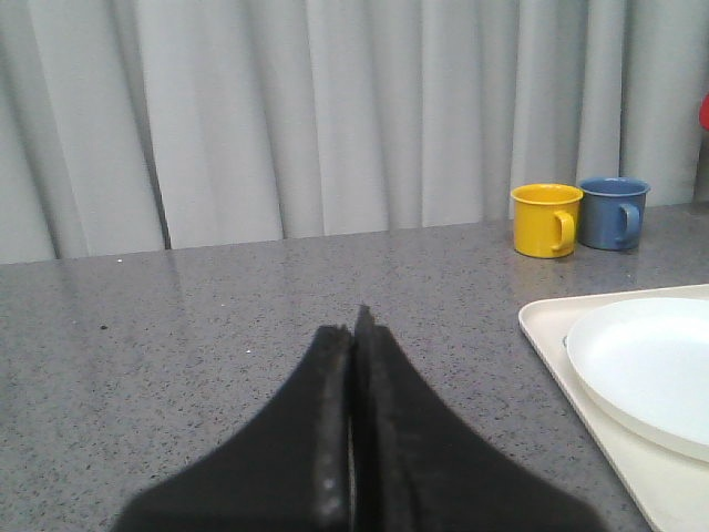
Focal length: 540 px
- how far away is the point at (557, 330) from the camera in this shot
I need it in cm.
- about 47.6 centimeters
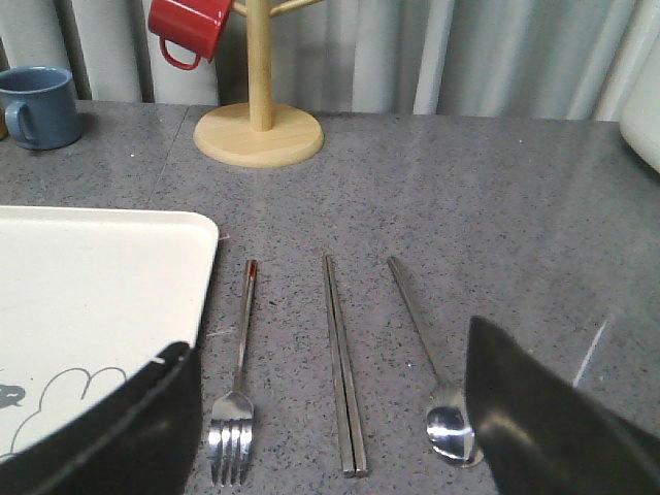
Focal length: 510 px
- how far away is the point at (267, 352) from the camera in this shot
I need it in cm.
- about 34.8 centimeters
